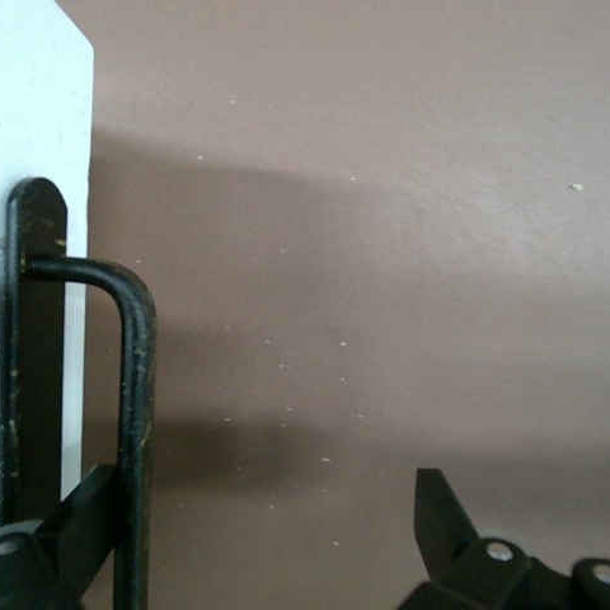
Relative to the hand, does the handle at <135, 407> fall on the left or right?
Left.
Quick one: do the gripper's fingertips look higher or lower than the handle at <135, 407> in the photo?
Lower.
